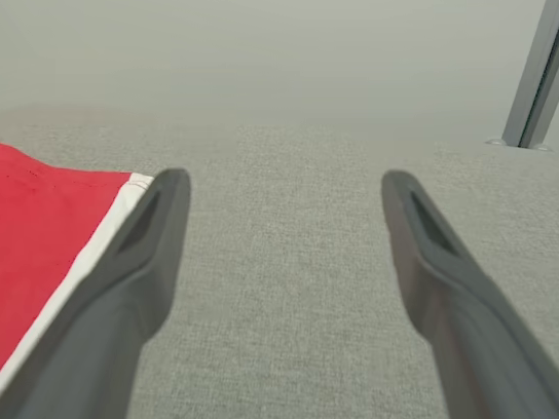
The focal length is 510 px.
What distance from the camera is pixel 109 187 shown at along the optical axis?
339 mm

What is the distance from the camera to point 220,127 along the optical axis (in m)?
0.438

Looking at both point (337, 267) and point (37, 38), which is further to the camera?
point (37, 38)

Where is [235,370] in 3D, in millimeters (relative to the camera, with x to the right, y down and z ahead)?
(-19, 71, 236)

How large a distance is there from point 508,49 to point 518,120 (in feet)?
0.382

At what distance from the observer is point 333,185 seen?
0.363 metres

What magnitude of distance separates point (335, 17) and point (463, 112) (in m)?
0.239

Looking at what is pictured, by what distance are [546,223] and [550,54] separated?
46.7 centimetres

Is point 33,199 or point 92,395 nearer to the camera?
point 92,395

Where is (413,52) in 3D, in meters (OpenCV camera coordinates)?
(0.191, -0.223, 0.689)

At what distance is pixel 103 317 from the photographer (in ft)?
0.237

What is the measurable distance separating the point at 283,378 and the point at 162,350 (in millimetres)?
57

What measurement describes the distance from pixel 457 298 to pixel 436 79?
27.41 inches

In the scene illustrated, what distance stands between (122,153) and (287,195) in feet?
0.456

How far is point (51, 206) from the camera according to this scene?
321 millimetres

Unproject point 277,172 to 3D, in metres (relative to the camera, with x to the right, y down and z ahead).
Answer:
(-0.001, -0.028, 0.376)

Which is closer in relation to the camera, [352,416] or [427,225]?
[427,225]

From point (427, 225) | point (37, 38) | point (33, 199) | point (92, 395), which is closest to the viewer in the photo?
point (92, 395)

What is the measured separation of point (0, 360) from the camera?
23.0 cm

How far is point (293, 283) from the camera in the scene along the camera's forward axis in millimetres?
279

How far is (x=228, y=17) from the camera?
0.697 m

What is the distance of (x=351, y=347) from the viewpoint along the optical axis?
24.7cm

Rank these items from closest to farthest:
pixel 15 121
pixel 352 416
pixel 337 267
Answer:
pixel 352 416, pixel 337 267, pixel 15 121
